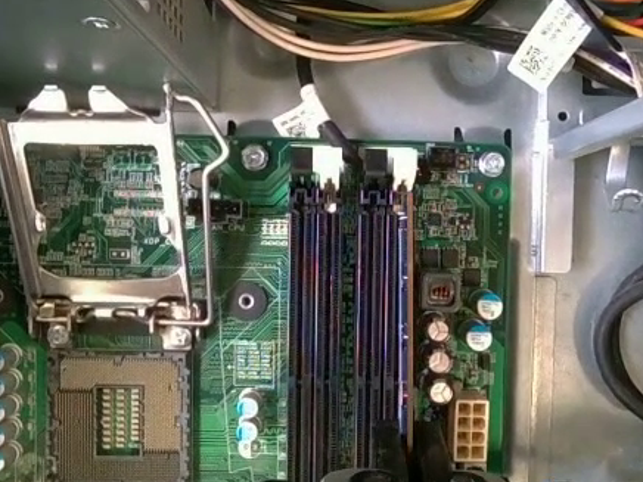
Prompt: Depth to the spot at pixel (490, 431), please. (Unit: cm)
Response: Estimated at 17.6 cm.

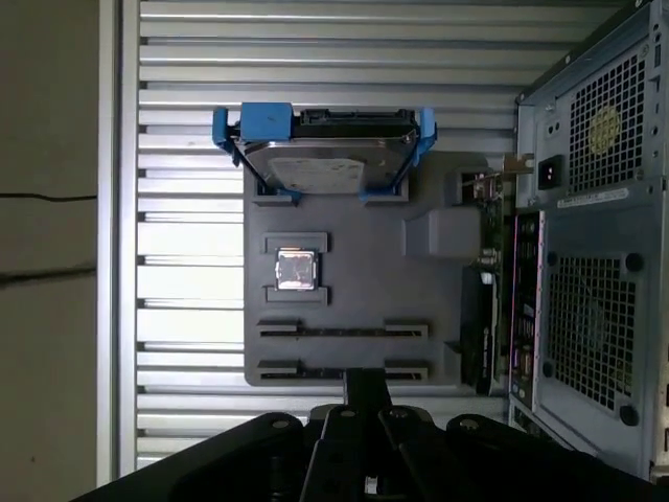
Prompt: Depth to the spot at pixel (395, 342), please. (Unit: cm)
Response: Estimated at 36.4 cm.

